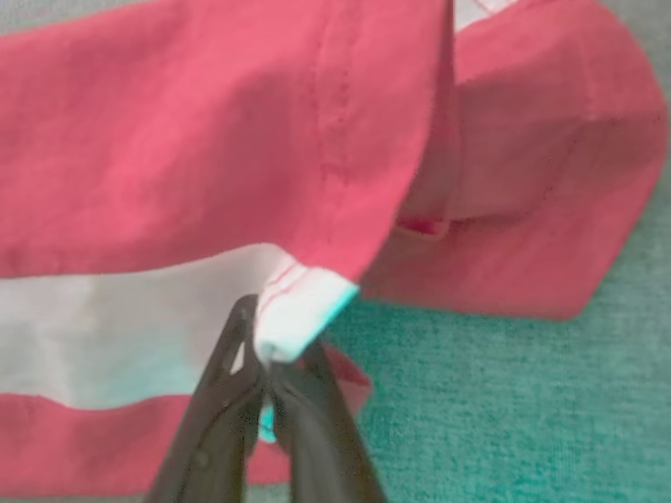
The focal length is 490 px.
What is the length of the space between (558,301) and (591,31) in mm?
56

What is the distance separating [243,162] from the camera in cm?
9.0

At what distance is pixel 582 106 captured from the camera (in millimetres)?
103

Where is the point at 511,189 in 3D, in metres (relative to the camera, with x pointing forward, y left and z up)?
(0.106, -0.035, 0.012)

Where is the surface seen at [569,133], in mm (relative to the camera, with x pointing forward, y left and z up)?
(103, -45, 23)

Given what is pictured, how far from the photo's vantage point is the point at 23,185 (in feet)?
0.32

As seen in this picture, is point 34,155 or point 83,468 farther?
point 83,468

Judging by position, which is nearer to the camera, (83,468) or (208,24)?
(208,24)

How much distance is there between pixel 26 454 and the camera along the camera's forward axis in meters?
0.12

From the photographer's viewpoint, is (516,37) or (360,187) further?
(516,37)

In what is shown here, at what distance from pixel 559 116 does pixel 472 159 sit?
0.02 metres

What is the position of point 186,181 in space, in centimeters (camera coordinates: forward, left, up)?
(9.0, 2.8, 1.3)

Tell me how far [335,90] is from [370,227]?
24 mm

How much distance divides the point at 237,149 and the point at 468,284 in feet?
0.18

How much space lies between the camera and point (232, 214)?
0.09 metres

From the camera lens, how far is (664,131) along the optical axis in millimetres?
106

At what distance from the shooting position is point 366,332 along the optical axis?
0.12m

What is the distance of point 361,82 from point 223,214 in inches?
1.35

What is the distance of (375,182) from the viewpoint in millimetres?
87

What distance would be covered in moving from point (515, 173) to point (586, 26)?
36 millimetres

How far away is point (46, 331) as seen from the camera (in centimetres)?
10.6
